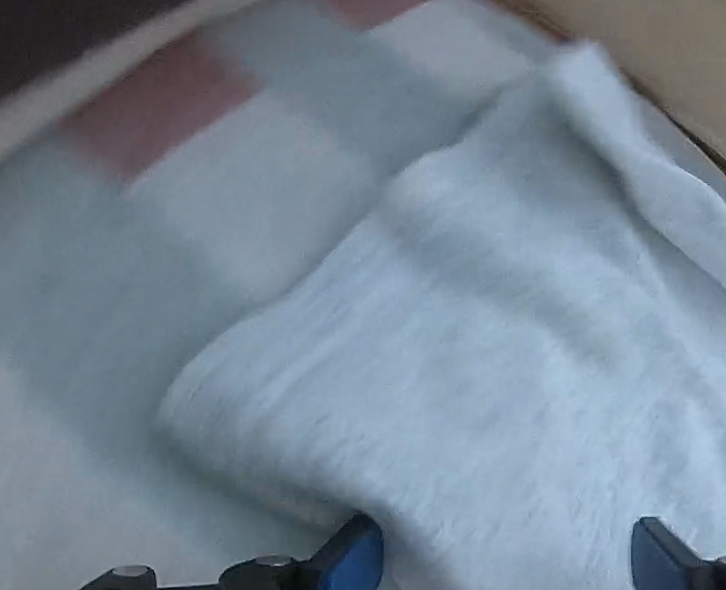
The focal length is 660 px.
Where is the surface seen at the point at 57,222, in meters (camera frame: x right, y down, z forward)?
(-0.089, -0.023, 0.176)

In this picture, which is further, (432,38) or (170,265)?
(432,38)

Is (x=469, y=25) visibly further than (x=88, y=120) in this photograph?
Yes

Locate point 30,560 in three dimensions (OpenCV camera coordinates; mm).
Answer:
(-82, 58, 133)

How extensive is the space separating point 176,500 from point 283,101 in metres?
0.131

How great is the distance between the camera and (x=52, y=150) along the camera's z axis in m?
0.185

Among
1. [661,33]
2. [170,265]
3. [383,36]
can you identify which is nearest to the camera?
[170,265]

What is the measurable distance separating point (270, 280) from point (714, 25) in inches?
11.44

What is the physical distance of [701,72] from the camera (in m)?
0.323

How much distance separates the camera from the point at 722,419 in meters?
0.193

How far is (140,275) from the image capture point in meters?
0.177

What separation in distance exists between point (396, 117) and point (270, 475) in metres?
0.134

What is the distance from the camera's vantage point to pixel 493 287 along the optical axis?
0.644ft

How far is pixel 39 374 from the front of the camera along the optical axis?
157 millimetres

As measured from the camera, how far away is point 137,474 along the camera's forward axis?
153 mm

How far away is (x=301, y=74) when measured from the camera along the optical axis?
0.734 feet

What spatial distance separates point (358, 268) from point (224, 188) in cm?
4.8

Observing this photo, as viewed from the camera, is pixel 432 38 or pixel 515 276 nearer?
pixel 515 276

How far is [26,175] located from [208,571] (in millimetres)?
125

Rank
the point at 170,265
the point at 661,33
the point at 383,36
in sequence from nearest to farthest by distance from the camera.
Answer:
1. the point at 170,265
2. the point at 383,36
3. the point at 661,33

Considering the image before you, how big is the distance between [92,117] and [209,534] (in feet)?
0.429

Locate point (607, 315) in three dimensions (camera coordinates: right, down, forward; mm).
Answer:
(75, 5, 195)

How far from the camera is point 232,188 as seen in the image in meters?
0.196
